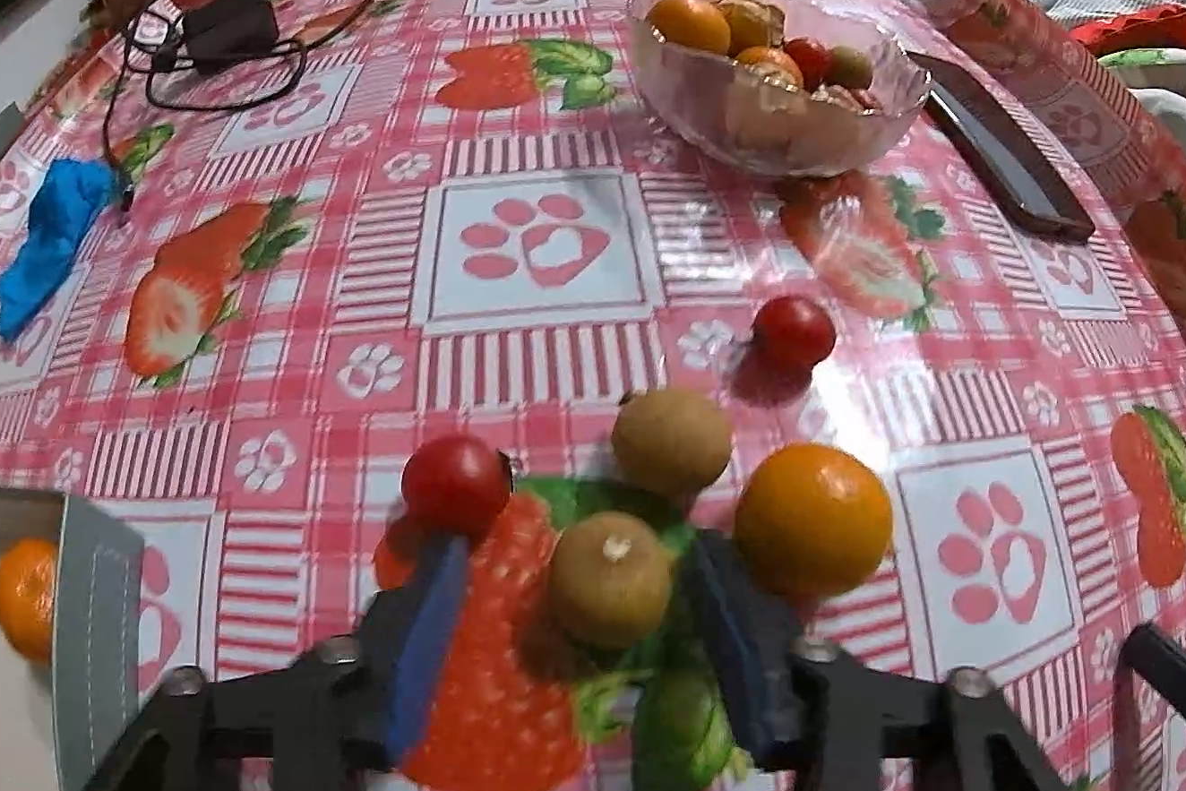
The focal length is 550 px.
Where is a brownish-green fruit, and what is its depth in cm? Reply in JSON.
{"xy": [609, 579], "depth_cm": 10.0}
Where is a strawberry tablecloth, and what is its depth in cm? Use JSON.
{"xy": [536, 243], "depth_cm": 16.9}
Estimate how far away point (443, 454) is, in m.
0.116
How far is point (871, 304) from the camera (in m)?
0.159
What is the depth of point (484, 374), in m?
0.147
